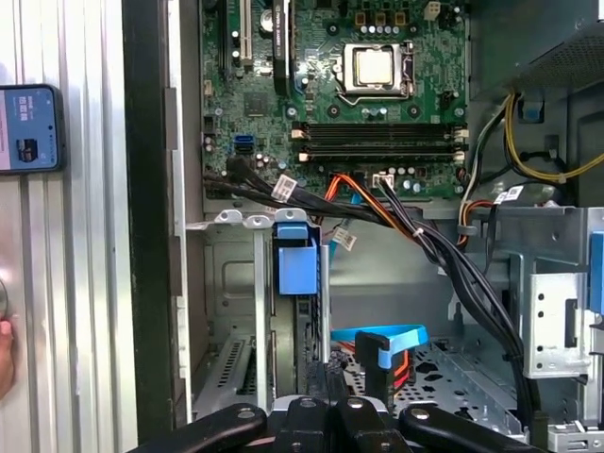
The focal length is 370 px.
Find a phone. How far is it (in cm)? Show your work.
Location: (31, 128)
Endpoints: (32, 84), (32, 172)
Size in the image = 172 - 84 = 88 px
Real size ~ 7.9 cm
Depth = focal length * real size / size in the image = 370 * 7.9 / 88 = 33.2 cm
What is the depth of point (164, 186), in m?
0.187
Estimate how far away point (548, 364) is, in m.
0.213
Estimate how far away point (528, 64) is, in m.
0.273
